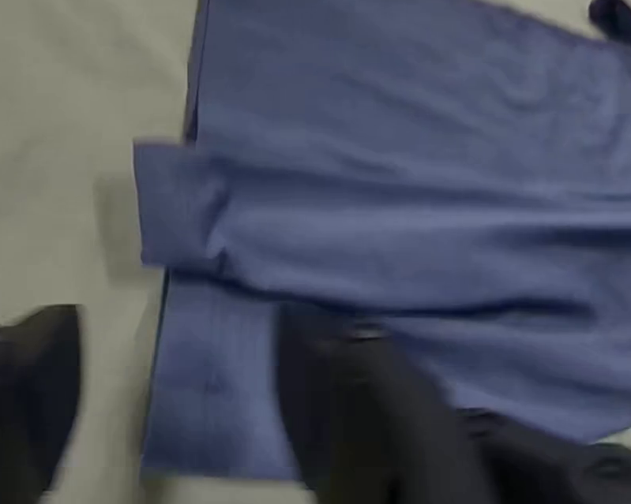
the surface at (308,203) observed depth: 18.2 centimeters
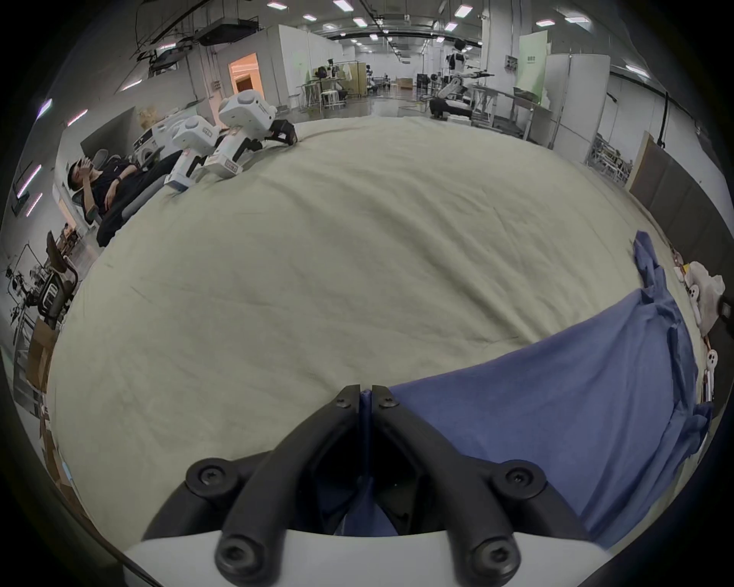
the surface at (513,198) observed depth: 25.3 centimeters
